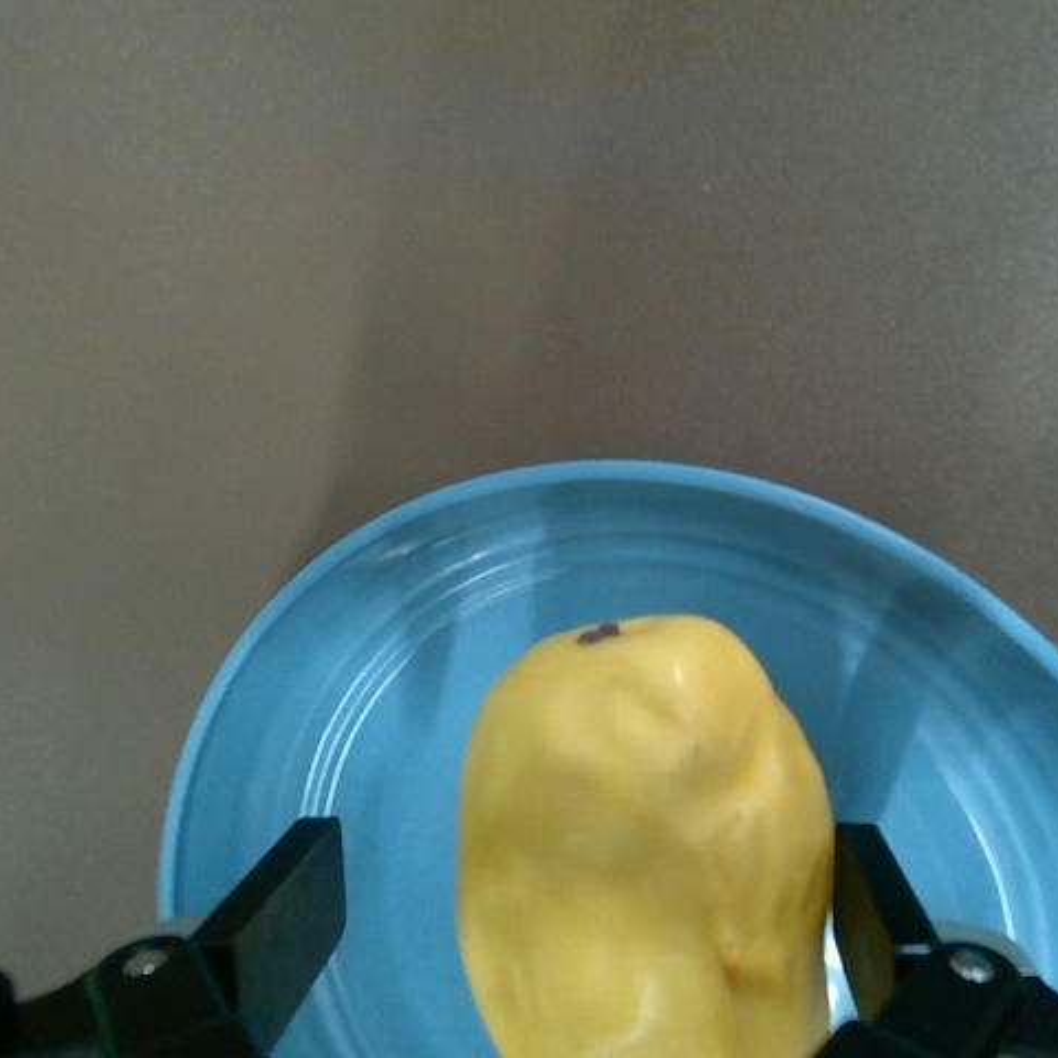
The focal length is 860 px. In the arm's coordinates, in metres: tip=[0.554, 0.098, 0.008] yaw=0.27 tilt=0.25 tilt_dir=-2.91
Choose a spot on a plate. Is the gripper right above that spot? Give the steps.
Plate: at (1028, 816)
Spot straight below the gripper: (597, 842)
Error right in the image ~ 0.077 m
Error up in the image ~ 0.012 m
Image right, in the arm's axes = (cos(yaw), sin(yaw)) = (cos(0.27), sin(0.27)) = (0.964, 0.267)
Image up, in the arm's axes = (-sin(yaw), cos(yaw)) = (-0.267, 0.964)
Move = error right * image right + error up * image up = 0.077 * (0.964, 0.267) + 0.012 * (-0.267, 0.964) = (0.071, 0.032) m
Goal = tip + move = (0.554, 0.098) + (0.071, 0.032) = (0.625, 0.130) m
Distance to move = sqrt(0.071**2 + 0.032**2) = 0.078 m
Lined up (within 0.02 m)? 0.078 >= 0.02, so no
